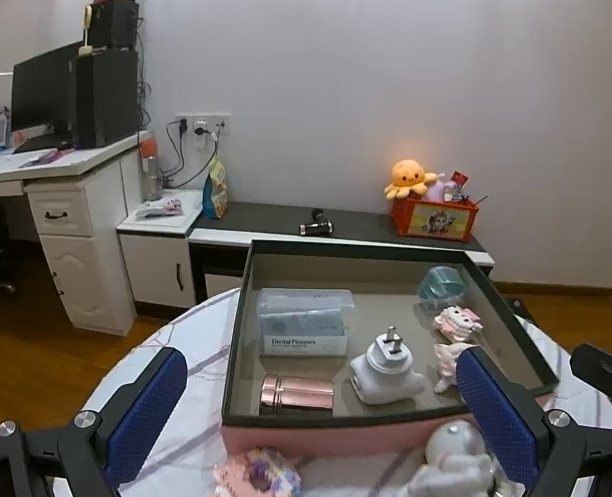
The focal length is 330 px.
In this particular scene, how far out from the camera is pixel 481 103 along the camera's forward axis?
1.187m

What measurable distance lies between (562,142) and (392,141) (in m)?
0.943

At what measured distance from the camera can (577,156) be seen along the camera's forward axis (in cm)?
124.1

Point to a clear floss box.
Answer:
(306, 323)

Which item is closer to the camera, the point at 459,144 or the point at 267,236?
the point at 267,236

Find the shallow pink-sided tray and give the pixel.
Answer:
[327,436]

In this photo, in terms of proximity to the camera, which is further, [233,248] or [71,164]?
[233,248]

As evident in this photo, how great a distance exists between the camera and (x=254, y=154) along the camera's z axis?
134.5cm

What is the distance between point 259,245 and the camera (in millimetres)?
379

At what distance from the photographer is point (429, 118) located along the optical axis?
48.97 inches

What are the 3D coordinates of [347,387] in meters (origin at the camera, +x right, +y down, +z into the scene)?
(0.036, 0.124, 0.270)

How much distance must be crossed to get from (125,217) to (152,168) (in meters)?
0.238

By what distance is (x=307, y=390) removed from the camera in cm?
21.8

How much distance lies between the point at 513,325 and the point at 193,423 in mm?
319

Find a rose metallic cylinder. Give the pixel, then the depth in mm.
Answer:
(298, 394), 213 mm

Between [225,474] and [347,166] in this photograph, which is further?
[347,166]

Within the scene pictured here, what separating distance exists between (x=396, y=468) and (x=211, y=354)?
0.198m

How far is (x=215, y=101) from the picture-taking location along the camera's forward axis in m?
1.233

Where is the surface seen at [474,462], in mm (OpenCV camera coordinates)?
(99, 128, 144)

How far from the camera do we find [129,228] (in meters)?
1.093

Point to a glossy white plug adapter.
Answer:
(387, 373)
